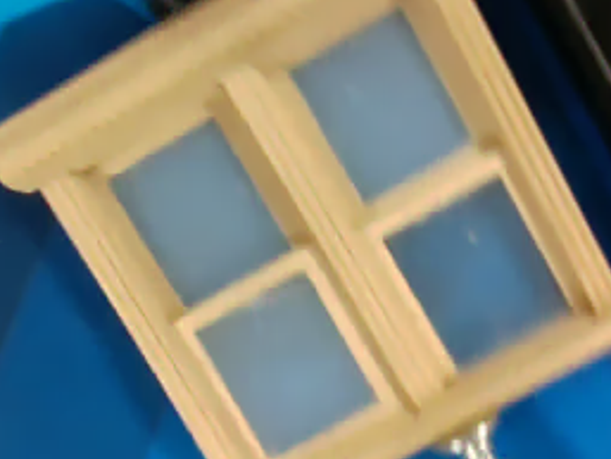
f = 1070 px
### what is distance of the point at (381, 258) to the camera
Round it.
0.33 meters.

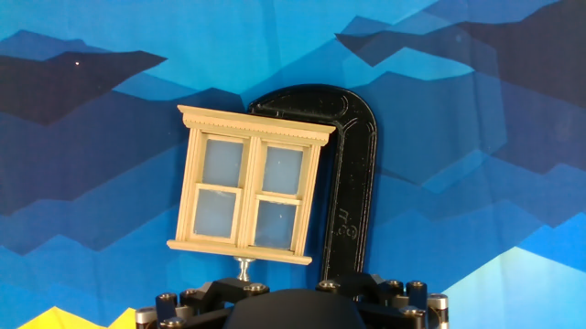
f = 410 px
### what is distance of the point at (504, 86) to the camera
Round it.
0.45 meters.

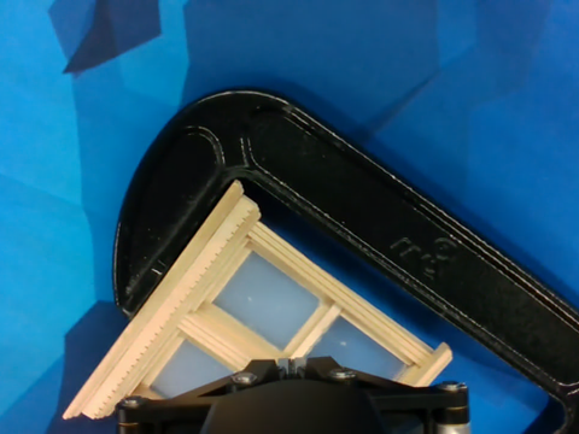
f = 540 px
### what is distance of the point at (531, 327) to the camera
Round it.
0.28 meters.

